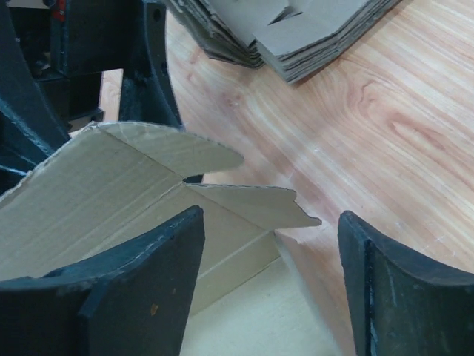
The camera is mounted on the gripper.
what is distance of the cardboard seen at (x=107, y=189) to the camera
Answer in a sentence.
The camera is 0.139 m from the cardboard seen at (x=107, y=189).
how much left or right till im lined up with the cardboard seen at (x=107, y=189)
Tell me briefly.
From here, 0.072 m left.
